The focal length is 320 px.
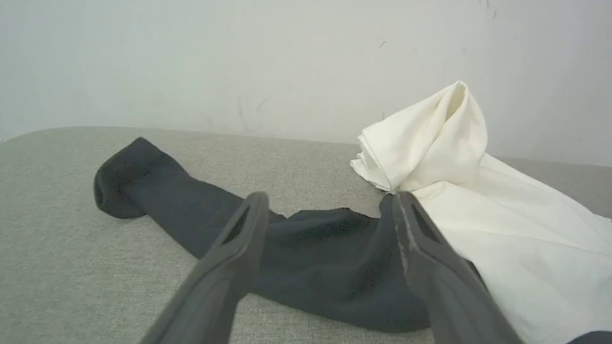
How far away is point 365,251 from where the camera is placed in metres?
0.240

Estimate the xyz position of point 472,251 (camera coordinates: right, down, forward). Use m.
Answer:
(0.127, 0.062, 0.235)

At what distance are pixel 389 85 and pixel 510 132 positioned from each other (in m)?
0.283

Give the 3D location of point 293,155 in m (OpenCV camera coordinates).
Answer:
(-0.016, -0.020, 0.401)

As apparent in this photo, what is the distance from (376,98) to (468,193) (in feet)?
1.091

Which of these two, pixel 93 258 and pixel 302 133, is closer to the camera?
pixel 93 258

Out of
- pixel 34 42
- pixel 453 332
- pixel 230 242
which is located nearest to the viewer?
pixel 453 332

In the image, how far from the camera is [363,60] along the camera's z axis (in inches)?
21.13

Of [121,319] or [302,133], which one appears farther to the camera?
[302,133]

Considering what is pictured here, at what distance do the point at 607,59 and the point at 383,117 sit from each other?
1.443 ft

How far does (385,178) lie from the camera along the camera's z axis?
0.294 m

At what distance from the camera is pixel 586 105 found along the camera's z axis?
1.859 ft

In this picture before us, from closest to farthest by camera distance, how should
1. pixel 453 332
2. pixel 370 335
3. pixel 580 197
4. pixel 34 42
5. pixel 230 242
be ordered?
pixel 453 332 < pixel 230 242 < pixel 370 335 < pixel 580 197 < pixel 34 42

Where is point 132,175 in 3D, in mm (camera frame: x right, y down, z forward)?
(-153, 3, 297)

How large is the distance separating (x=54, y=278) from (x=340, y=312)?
19.6cm

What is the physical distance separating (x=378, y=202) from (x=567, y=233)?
0.171 m

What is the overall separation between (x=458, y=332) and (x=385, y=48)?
0.532 m

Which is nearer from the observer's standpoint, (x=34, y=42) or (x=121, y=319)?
(x=121, y=319)

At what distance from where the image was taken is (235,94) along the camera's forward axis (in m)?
0.579

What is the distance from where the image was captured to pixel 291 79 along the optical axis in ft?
1.838

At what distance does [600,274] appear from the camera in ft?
0.684

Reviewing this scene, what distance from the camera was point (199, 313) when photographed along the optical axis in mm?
66

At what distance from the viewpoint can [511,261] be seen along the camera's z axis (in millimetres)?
219
